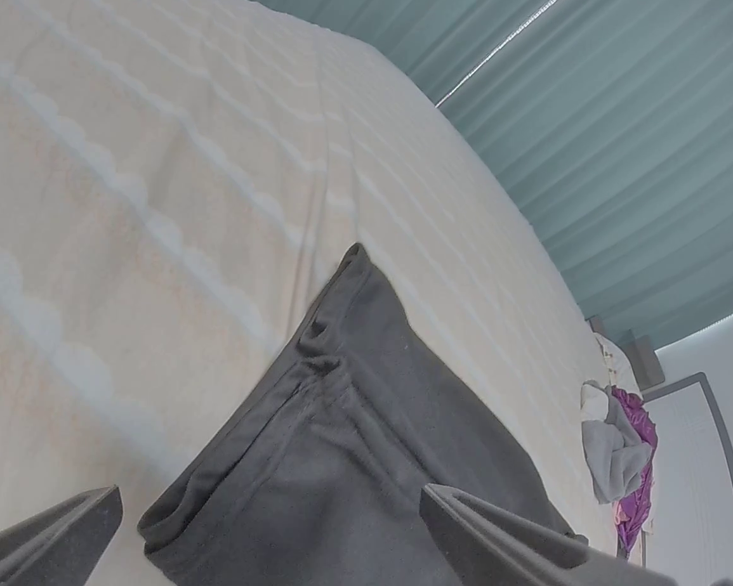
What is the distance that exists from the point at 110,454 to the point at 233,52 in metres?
0.414

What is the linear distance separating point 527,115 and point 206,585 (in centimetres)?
174.6

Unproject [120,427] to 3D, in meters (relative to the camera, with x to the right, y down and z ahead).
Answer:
(-0.087, 0.049, 0.091)

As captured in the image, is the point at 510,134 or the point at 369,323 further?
the point at 510,134

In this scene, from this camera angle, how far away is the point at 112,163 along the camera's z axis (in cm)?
13.8

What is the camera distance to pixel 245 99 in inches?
10.55

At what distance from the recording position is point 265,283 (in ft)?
0.581

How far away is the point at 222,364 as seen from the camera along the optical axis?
0.442 feet

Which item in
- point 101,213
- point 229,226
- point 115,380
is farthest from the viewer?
point 229,226

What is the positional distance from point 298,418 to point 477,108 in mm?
1642

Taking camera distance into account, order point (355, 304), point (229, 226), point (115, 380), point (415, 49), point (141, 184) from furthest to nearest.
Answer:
point (415, 49)
point (355, 304)
point (229, 226)
point (141, 184)
point (115, 380)

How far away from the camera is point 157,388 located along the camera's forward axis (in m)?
0.108

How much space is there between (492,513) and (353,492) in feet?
0.302

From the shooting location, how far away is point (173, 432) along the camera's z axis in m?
0.105

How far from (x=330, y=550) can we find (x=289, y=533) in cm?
2.4

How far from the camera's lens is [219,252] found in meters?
0.164

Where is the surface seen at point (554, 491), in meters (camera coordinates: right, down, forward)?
(0.257, 0.239, 0.367)

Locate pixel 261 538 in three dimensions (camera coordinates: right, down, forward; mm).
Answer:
(-36, 98, 104)

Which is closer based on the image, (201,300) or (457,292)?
(201,300)

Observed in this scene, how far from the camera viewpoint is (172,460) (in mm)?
99

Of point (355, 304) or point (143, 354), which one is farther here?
point (355, 304)

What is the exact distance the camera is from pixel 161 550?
3.04 inches

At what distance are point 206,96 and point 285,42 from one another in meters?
0.340
